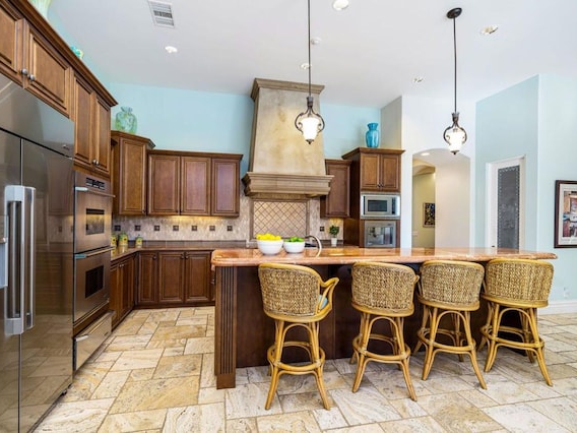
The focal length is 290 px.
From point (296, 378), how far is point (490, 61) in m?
4.54

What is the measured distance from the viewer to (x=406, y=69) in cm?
420

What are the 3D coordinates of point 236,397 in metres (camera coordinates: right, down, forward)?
(-0.39, 1.34, 2.16)

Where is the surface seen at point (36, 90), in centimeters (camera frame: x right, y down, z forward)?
(-168, -83, 189)

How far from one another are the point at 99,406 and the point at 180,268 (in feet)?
7.77

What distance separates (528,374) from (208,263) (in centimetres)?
382

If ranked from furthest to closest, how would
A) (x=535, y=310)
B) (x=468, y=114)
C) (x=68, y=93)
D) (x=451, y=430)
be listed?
1. (x=468, y=114)
2. (x=535, y=310)
3. (x=68, y=93)
4. (x=451, y=430)

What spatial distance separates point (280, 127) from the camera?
4.63 metres

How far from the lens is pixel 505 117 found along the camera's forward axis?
4832 millimetres

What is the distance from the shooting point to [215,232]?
505 cm

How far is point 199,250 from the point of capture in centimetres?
436

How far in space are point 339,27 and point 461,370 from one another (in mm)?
3610

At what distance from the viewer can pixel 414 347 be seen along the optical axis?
290 centimetres

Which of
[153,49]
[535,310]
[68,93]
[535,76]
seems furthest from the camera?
[535,76]

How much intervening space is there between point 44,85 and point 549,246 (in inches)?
240

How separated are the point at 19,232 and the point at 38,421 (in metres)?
1.25

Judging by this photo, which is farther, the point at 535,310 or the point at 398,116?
the point at 398,116

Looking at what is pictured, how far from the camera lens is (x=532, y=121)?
14.4 feet

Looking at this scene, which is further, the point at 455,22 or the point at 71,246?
the point at 455,22

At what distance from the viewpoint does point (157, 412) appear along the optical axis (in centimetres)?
199

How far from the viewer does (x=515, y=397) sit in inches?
88.8

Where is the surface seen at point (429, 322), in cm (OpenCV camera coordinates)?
(141, 107, 299)

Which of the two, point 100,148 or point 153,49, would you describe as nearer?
point 100,148
